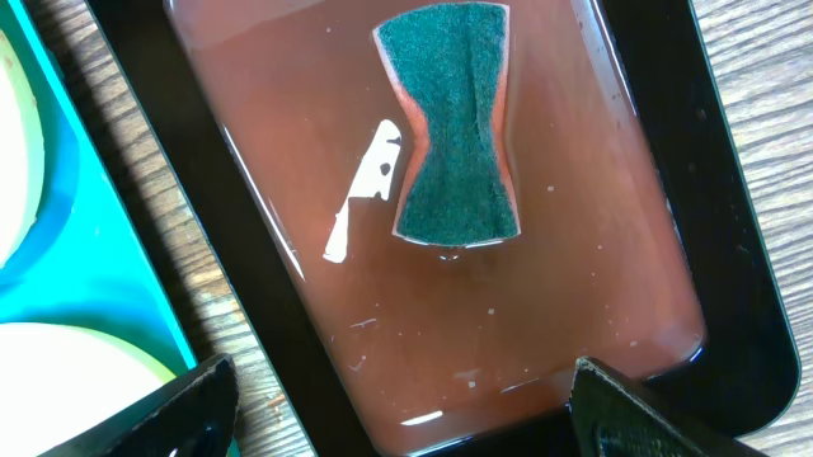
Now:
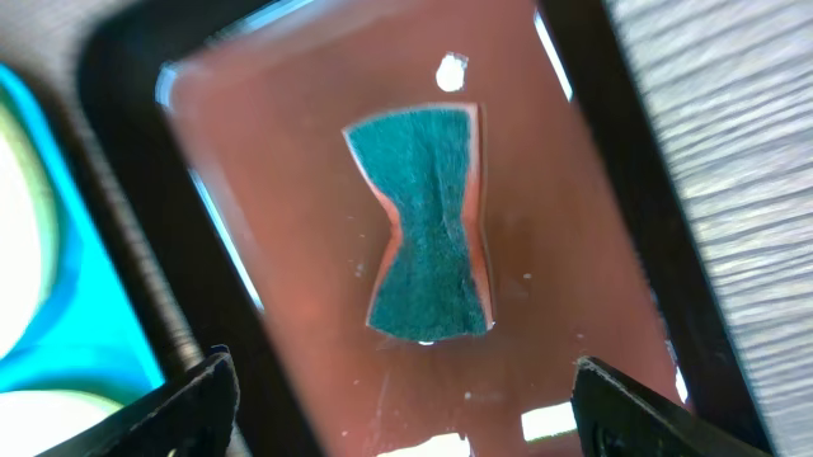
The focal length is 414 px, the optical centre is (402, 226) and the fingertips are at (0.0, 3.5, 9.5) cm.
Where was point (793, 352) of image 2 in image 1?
[790, 258]
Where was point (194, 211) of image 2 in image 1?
[207, 122]
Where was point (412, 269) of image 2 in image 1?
[446, 168]
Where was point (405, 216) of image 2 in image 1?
[437, 115]
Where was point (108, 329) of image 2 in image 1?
[108, 260]
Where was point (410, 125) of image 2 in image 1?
[447, 17]
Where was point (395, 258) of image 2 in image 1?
[425, 162]
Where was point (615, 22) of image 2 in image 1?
out of view
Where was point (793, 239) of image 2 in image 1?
[794, 150]
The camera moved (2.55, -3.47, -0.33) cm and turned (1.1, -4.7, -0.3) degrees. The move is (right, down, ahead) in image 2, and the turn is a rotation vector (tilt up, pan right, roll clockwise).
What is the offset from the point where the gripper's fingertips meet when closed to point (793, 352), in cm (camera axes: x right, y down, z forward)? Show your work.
Same point in image 1: (790, 258)
Lens distortion: small
With the camera's turn undone = (790, 258) rotated by (-1.1, 4.7, 0.3) degrees = (860, 271)
Disparity in y = 271 - 352 = -81 px
Pixels from centre = 271 - 226 = 45 px
Depth = (focal length × move down - pixels from centre × move ahead) / disparity = (414 × (-3.47) - 45 × (-0.33)) / (-81) = (-1436.58 - (-14.85)) / (-81) = -1421.73 / (-81) = 17.6 cm
Right of the camera ≈ 16.8 cm
Down from the camera ≈ 5.4 cm
Offset = (right, down, depth) - fingertips = (16.8, 5.4, 17.6) - (0.0, 3.5, 9.5) = (16.8, 1.9, 8.1) cm
Between the fingers? no
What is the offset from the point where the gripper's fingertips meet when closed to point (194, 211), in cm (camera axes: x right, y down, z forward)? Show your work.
Same point in image 1: (207, 122)
Lens distortion: small
With the camera's turn undone = (207, 122) rotated by (-1.1, 4.7, 0.3) degrees = (248, 133)
Disparity in y = 133 - 211 = -78 px
Pixels from centre = 133 - 226 = -93 px
Depth = (focal length × move down - pixels from centre × move ahead) / disparity = (414 × (-3.47) - (-93) × (-0.33)) / (-78) = (-1436.58 - 30.69) / (-78) = -1467.27 / (-78) = 18.8 cm
Right of the camera = (x - centre x) × depth / focal length = (194 - 402) × 18.8 / 414 = -9.4 cm
Down from the camera = (y - centre y) × depth / focal length = (211 - 226) × 18.8 / 414 = -0.7 cm
Offset = (right, down, depth) - fingertips = (-9.4, -0.7, 18.8) - (0.0, 3.5, 9.5) = (-9.4, -4.2, 9.3) cm
Between the fingers? no
